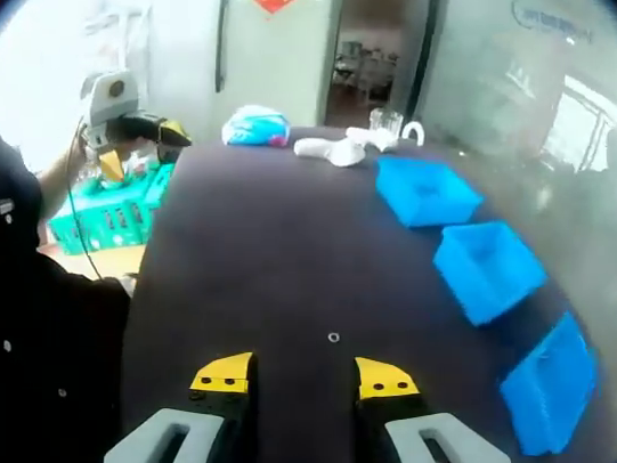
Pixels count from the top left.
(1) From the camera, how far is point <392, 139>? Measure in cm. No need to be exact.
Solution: 52 centimetres
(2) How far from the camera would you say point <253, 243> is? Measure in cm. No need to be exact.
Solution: 28 centimetres
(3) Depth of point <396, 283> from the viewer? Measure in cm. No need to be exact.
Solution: 25 centimetres
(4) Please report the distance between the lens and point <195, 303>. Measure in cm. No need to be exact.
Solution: 21 centimetres
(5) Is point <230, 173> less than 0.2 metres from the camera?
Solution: no
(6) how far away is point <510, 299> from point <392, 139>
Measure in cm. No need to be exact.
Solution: 44 centimetres
